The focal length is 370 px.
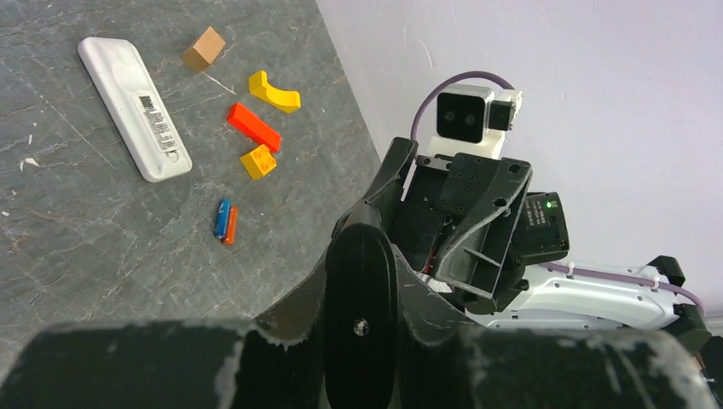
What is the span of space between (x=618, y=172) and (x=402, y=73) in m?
0.45

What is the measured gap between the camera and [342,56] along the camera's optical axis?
0.79 metres

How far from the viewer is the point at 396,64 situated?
75.2 cm

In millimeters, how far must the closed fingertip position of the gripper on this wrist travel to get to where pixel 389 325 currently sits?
70

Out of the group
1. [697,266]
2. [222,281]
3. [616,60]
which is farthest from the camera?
[697,266]

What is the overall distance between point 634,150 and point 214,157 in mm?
691

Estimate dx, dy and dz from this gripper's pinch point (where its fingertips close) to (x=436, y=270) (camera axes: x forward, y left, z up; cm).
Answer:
(4.9, -3.9, -1.6)

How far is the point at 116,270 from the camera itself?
11.55 inches

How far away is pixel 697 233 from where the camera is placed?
0.66 m

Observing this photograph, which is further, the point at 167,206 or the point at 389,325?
the point at 167,206

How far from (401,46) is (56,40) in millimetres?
574

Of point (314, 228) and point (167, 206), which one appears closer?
point (167, 206)

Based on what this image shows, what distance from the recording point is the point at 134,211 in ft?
1.04

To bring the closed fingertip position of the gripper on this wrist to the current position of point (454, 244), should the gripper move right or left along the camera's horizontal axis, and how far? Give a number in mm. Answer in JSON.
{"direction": "right", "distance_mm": 52}

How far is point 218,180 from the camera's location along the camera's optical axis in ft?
1.33

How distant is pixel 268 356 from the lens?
42mm

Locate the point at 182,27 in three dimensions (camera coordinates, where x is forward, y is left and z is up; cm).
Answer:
(41.9, 21.3, 20.4)

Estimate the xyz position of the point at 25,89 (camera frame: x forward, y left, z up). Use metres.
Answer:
(0.273, 0.256, 0.087)

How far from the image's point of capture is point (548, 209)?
0.33 metres

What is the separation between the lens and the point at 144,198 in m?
0.33

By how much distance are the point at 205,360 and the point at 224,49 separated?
516 mm

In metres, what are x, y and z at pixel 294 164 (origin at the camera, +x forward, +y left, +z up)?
(0.530, 0.105, 0.060)

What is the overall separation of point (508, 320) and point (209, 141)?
0.43 m

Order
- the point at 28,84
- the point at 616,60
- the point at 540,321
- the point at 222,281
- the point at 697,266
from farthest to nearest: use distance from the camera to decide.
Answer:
the point at 697,266
the point at 616,60
the point at 540,321
the point at 222,281
the point at 28,84

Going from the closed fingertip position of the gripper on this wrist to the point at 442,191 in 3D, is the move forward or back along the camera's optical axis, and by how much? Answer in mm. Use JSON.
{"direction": "forward", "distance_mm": 138}

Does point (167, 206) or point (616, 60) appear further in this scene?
point (616, 60)

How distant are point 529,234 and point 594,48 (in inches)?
19.10
